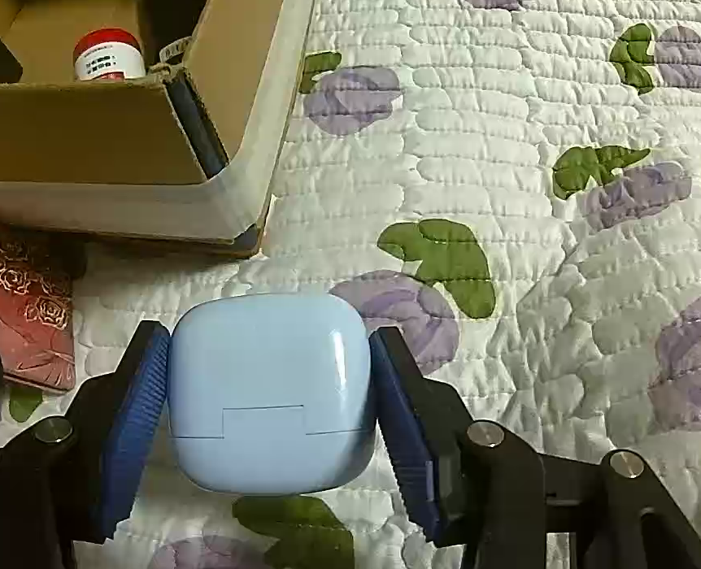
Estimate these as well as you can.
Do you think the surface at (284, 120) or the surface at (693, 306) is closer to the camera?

The surface at (693, 306).

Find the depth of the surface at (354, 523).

About 15.0cm.

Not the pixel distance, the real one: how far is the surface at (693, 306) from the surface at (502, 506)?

About 10.3cm.

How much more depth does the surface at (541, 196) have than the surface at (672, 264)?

About 5.9cm.

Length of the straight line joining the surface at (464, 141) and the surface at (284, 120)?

About 8.0cm.

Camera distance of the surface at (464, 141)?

About 21.1cm.

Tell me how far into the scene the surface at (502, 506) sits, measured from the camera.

About 6.5cm.

